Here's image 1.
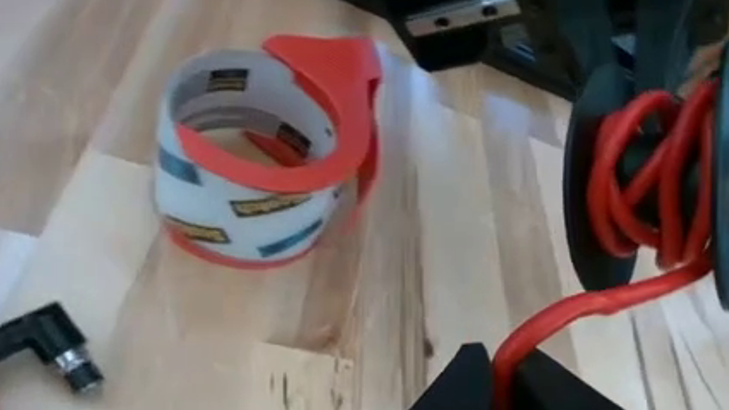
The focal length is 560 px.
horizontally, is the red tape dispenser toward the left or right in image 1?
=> left
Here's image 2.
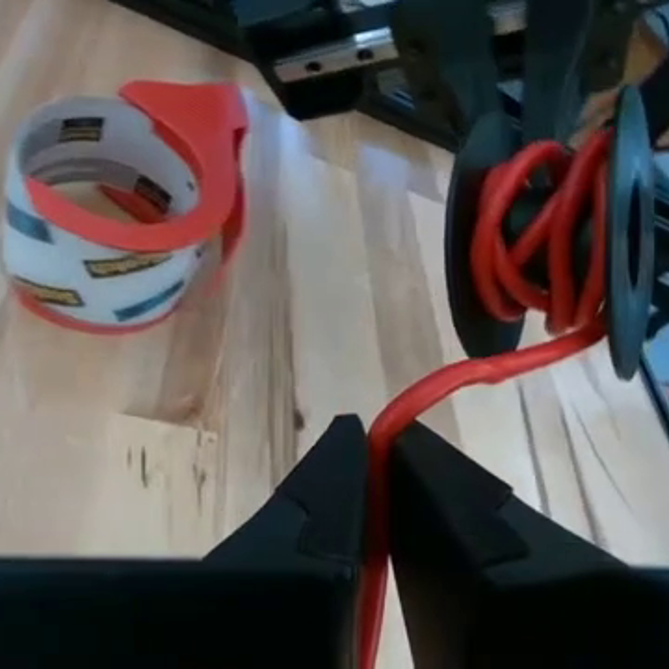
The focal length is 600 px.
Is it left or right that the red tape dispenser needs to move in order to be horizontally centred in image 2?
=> right
